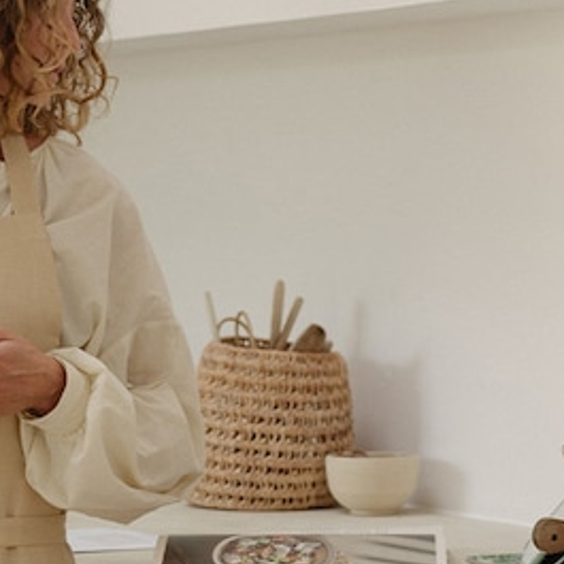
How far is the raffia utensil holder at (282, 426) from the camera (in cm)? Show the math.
Endpoints: (267, 341), (267, 513)
Actual span ~ 24.0 cm
Span in the image = 513 - 341 = 172 px
Focal length ~ 2480 px
Depth = focal length * actual span / span in the image = 2480 * 24.0 / 172 = 346.0 cm
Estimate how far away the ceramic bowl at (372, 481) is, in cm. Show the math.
Endpoints: (326, 483), (419, 483)
Actual span ~ 12.5 cm
Span in the image = 419 - 326 = 93 px
Depth = focal length * actual span / span in the image = 2480 * 12.5 / 93 = 333.3 cm
